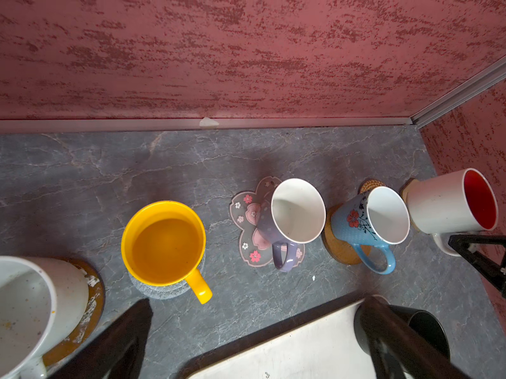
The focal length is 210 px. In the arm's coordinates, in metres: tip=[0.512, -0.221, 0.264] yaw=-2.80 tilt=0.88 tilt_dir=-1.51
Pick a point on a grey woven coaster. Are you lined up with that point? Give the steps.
Grey woven coaster: pixel (158, 292)
Going straight down, the gripper lands at: (210, 289)
Gap right in the picture ≈ -0.059 m
Gap up in the picture ≈ -0.007 m
Picture right, in the arm's axes = (cos(yaw), sin(yaw)) = (cos(-2.80), sin(-2.80)) = (-0.942, -0.335)
Picture up, in the arm's axes = (-sin(yaw), cos(yaw)) = (0.335, -0.942)
Move = gap right × picture right + gap up × picture up = -0.059 × (-0.942, -0.335) + (-0.007) × (0.335, -0.942) = (0.053, 0.026) m
Goal = tip + move = (0.512, -0.221) + (0.053, 0.026) = (0.565, -0.195) m
Length of the move = √(0.053² + 0.026²) = 0.059 m
Lined up (within 0.02 m)? 0.059 ≥ 0.02, so no
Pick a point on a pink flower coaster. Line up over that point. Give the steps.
Pink flower coaster: pixel (245, 210)
Going straight down, the gripper lands at: (210, 289)
Gap right in the picture ≈ 0.063 m
Gap up in the picture ≈ 0.111 m
Picture right, in the arm's axes = (cos(yaw), sin(yaw)) = (cos(-2.80), sin(-2.80)) = (-0.942, -0.335)
Picture up, in the arm's axes = (-sin(yaw), cos(yaw)) = (0.335, -0.942)
Move = gap right × picture right + gap up × picture up = 0.063 × (-0.942, -0.335) + 0.111 × (0.335, -0.942) = (-0.022, -0.126) m
Goal = tip + move = (0.512, -0.221) + (-0.022, -0.126) = (0.490, -0.347) m
Length of the move = √((-0.022)² + (-0.126)²) = 0.128 m
Already lined up (within 0.02 m)? 0.128 ≥ 0.02, so no
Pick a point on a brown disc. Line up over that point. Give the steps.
Brown disc: pixel (93, 302)
Going straight down, the gripper lands at: (210, 289)
Gap right in the picture ≈ -0.130 m
Gap up in the picture ≈ -0.014 m
Picture right, in the arm's axes = (cos(yaw), sin(yaw)) = (cos(-2.80), sin(-2.80)) = (-0.942, -0.335)
Picture up, in the arm's axes = (-sin(yaw), cos(yaw)) = (0.335, -0.942)
Move = gap right × picture right + gap up × picture up = -0.130 × (-0.942, -0.335) + (-0.014) × (0.335, -0.942) = (0.118, 0.057) m
Goal = tip + move = (0.512, -0.221) + (0.118, 0.057) = (0.630, -0.164) m
Length of the move = √(0.118² + 0.057²) = 0.131 m
Already lined up (within 0.02 m)? 0.131 ≥ 0.02, so no
